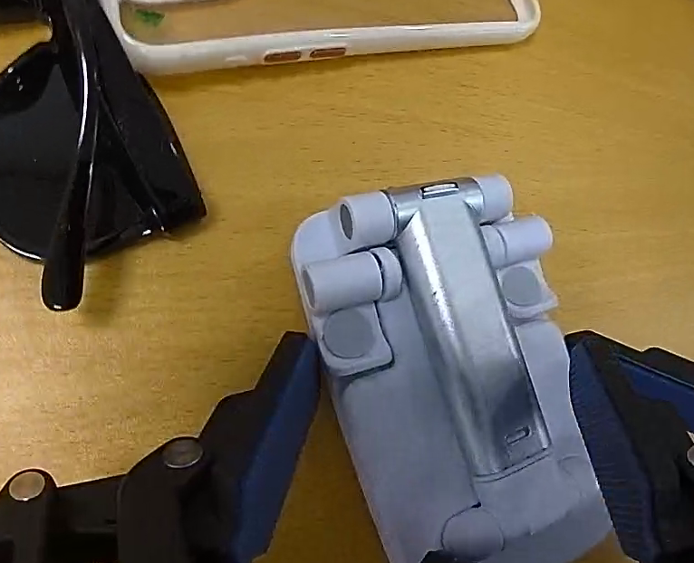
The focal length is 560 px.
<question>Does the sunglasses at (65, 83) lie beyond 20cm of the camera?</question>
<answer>no</answer>
